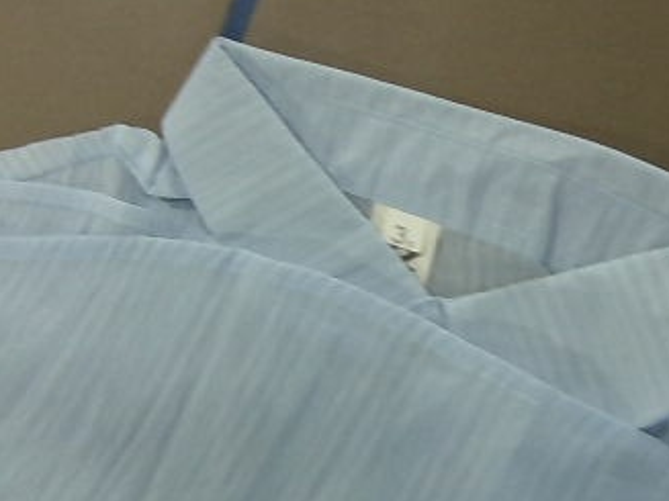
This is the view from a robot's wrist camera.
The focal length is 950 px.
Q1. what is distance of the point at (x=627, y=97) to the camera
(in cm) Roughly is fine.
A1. Roughly 30 cm.

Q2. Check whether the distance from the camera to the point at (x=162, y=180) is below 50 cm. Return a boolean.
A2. True

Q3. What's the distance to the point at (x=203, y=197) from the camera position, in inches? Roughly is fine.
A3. Roughly 13 in.

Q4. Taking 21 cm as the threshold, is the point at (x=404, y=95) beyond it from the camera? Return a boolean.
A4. True

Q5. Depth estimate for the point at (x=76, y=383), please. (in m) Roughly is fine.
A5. Roughly 0.36 m.

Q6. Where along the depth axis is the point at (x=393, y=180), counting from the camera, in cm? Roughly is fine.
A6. Roughly 32 cm.

